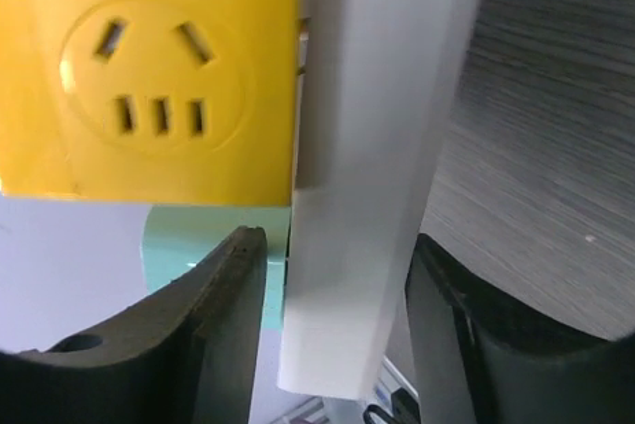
Starting at the middle of the photo, does the path to the yellow cube socket seen at (125, 51) head away from or towards the left border?
A: away from
B: towards
Answer:
B: towards
To centre the yellow cube socket seen at (125, 51) by extending the frame, which side should I extend, left or right?
A: right
B: left
Answer:
B: left
